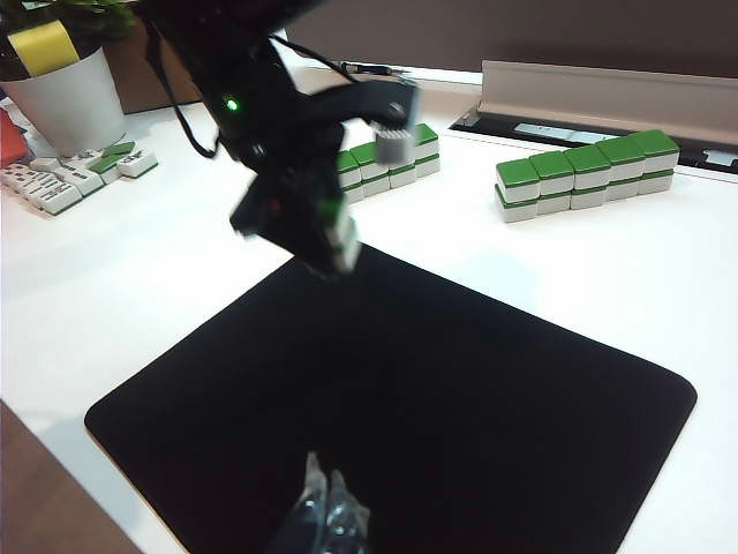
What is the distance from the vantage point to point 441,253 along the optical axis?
19.94 inches

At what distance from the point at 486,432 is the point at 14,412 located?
389 mm

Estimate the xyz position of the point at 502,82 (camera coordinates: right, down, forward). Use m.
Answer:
(0.171, -0.261, 0.712)

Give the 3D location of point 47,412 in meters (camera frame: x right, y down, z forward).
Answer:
(-0.270, 0.113, 0.434)

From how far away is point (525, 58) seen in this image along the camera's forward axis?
0.71m

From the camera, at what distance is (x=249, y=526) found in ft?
1.07

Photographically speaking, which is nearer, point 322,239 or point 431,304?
point 322,239

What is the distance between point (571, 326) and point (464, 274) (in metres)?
0.11

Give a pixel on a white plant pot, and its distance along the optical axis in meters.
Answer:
(73, 97), 0.760 meters

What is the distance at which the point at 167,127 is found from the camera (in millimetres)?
880

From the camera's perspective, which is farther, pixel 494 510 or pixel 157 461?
pixel 157 461

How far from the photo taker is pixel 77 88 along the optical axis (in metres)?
0.76

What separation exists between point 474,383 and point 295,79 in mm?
752

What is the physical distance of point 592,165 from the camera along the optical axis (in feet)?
1.63

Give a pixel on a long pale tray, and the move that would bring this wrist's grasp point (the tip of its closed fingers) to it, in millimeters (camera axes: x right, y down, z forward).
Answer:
(611, 97), offset (294, -252, 541)

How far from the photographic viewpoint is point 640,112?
2.051 feet

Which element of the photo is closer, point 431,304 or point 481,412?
point 481,412

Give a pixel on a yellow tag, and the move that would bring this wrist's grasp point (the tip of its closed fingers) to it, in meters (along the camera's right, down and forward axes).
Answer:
(45,47), offset (-0.435, -0.343, 0.609)

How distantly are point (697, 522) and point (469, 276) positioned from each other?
24.7cm

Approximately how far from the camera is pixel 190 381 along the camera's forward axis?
42.7cm
